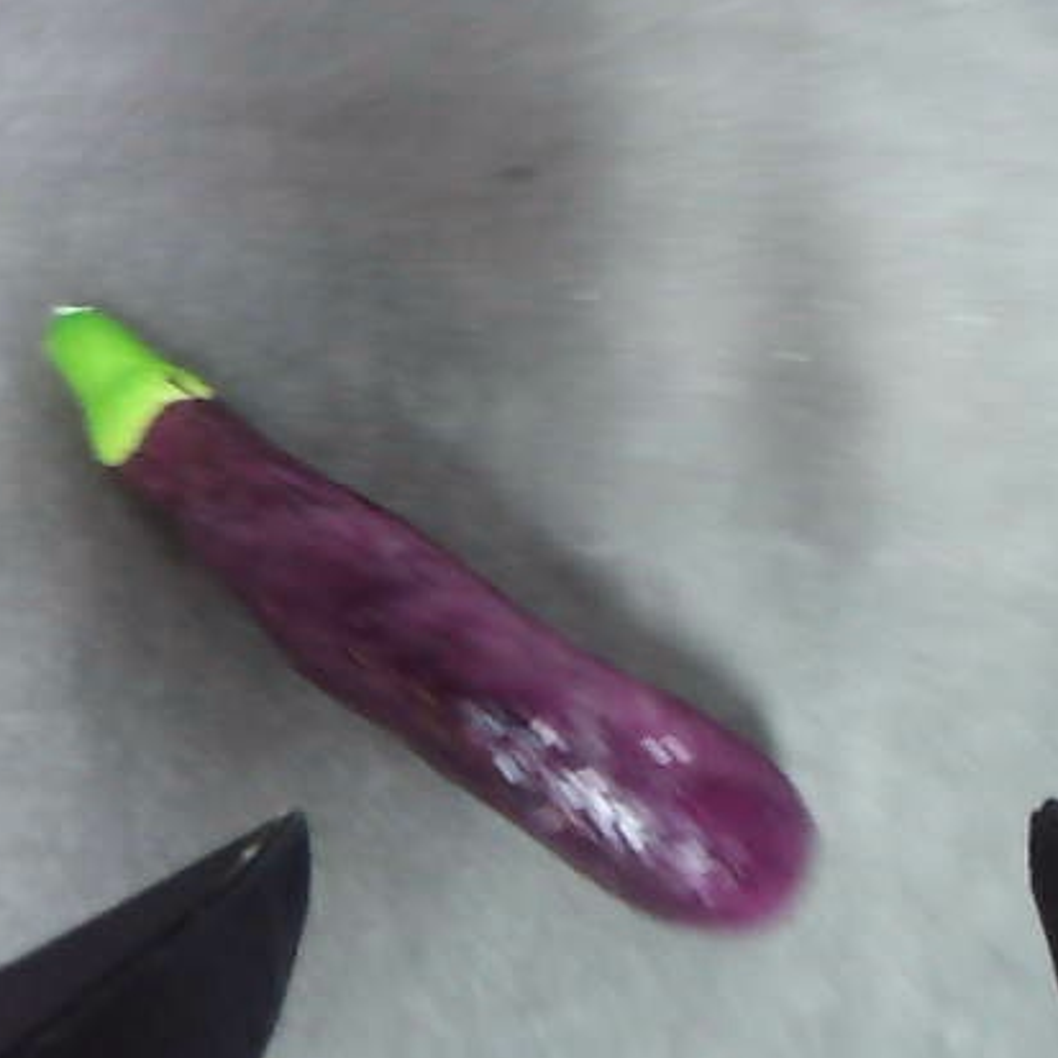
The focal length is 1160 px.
In the real world, the longest dimension of the eggplant is about 16 centimeters.
